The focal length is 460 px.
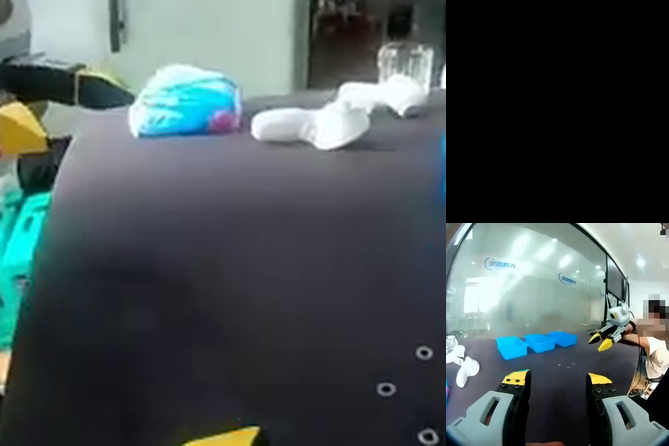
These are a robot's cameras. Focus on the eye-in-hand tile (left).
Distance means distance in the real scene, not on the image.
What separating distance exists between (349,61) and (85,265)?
1.661 metres

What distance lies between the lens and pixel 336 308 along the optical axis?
0.931 ft

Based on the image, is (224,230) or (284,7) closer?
(224,230)

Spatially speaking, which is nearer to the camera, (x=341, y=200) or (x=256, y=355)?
(x=256, y=355)

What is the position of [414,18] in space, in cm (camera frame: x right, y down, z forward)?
(36.8, -43.1, 82.1)

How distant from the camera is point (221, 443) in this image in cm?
9.6

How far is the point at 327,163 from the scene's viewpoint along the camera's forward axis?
0.472 m

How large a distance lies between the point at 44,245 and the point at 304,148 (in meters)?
0.300

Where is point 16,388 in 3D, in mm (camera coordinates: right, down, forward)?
(-137, 97, 253)

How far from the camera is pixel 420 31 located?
0.810m

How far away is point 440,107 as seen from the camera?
0.630 meters

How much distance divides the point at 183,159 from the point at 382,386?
1.165ft

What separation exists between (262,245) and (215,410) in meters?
0.152

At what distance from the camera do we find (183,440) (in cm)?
21.5

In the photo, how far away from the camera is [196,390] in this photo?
242mm

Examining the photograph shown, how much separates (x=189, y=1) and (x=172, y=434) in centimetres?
164.4

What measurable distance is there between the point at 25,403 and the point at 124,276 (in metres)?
0.126

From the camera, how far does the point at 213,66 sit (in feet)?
5.606

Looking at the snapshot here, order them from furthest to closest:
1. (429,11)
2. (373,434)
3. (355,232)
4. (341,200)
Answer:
1. (429,11)
2. (341,200)
3. (355,232)
4. (373,434)

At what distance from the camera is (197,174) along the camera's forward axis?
0.476 m

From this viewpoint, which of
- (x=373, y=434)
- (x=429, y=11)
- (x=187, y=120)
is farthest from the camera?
(x=429, y=11)

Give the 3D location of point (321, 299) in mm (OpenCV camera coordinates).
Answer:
(63, 50, 292)

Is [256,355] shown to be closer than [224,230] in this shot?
Yes
